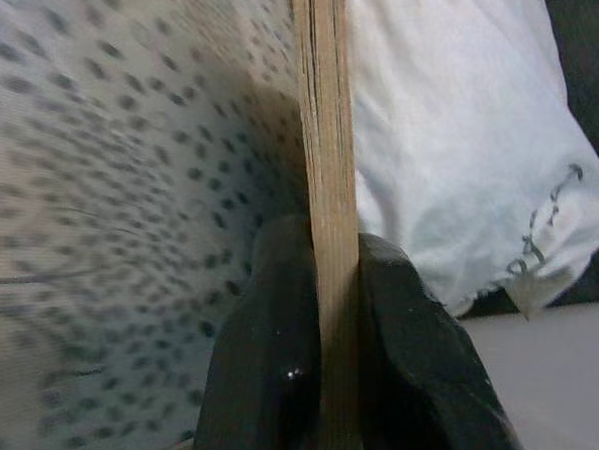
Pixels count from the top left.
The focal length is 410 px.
the spot at 433,334 vs the spot at 92,357 farther: spot at 92,357
viewer distance to the spot at 485,111 (metres): 0.230
direct distance the spot at 433,334–the spot at 452,234 (metres): 0.183
